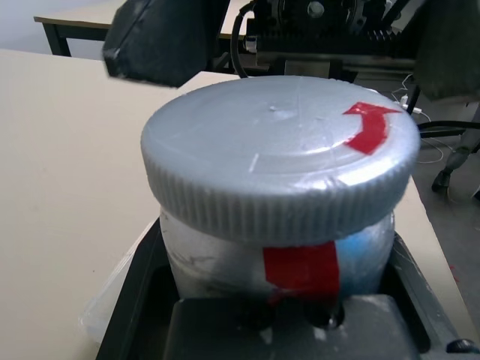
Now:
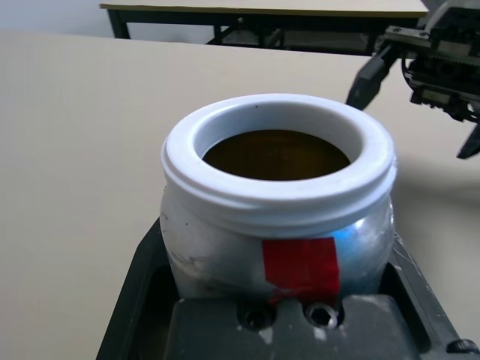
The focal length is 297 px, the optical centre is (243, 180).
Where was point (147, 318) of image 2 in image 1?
on the gripper
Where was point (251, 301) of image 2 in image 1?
on the gripper
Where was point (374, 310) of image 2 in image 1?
on the gripper
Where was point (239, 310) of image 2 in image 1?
on the gripper
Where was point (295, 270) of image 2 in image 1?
on the gripper
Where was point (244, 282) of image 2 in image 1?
on the gripper
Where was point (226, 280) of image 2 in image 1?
on the gripper
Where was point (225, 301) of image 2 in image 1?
on the gripper
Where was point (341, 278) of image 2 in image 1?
on the gripper
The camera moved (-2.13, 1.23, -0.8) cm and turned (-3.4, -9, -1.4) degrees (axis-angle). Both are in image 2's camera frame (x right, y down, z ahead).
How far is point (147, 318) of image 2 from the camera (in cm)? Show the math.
Same point in image 1: it moves with the camera, so can't triangulate
Estimated depth ≈ 7.1 cm
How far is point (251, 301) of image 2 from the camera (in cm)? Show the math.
Same point in image 1: it moves with the camera, so can't triangulate
Estimated depth ≈ 6.6 cm
